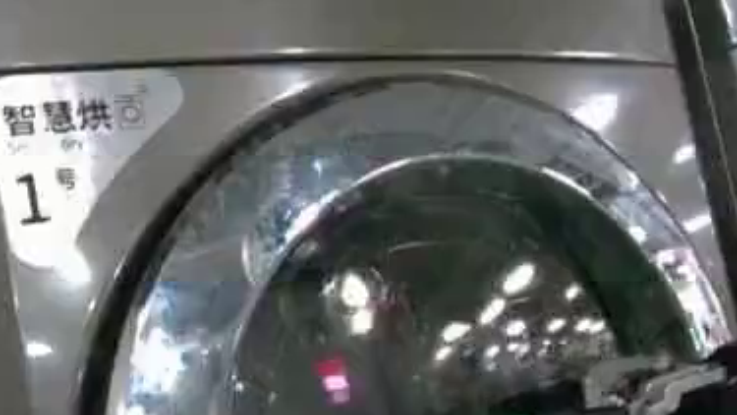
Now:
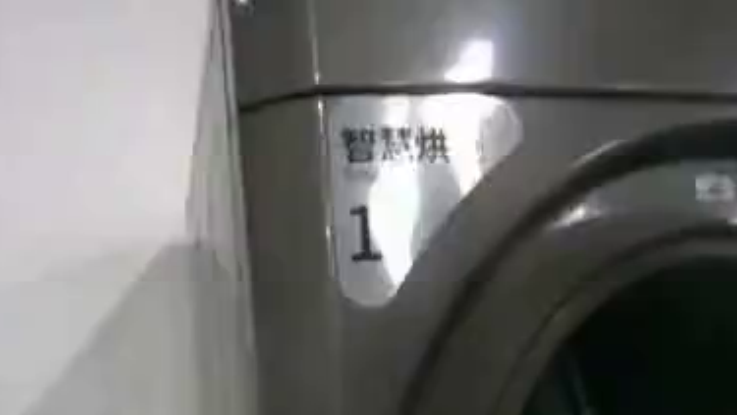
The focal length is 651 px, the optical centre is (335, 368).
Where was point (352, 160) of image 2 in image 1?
[15, 133]
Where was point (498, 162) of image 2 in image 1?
[160, 126]
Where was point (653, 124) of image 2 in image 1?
[313, 84]
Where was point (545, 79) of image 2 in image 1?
[202, 50]
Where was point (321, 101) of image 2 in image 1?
out of view
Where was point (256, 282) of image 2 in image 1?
out of view
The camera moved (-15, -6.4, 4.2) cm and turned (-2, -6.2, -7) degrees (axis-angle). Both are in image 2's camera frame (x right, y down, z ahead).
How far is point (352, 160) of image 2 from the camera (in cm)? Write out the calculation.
Match in image 1: (15, 133)
Lens distortion: small
Corrected for the turn = (15, 133) rotated by (2, 6.2, 7) degrees = (125, 86)
Parallax in x = 125 - 352 = -227 px
Pixels from centre = 125 - 335 = -210 px
Depth = (focal length * move right - pixels from centre * move ahead) / parallax = (651 * (-15) - (-210) * 4.2) / (-227) = (-9765 - (-882)) / (-227) = -8883 / (-227) = 39.1 cm
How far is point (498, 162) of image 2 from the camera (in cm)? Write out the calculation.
Match in image 1: (160, 126)
Lens distortion: small
Corrected for the turn = (160, 126) rotated by (2, 6.2, 7) degrees = (263, 90)
Parallax in x = 263 - 498 = -235 px
Pixels from centre = 263 - 335 = -72 px
Depth = (focal length * move right - pixels from centre * move ahead) / parallax = (651 * (-15) - (-72) * 4.2) / (-235) = (-9765 - (-302.4)) / (-235) = -9462.6 / (-235) = 40.3 cm
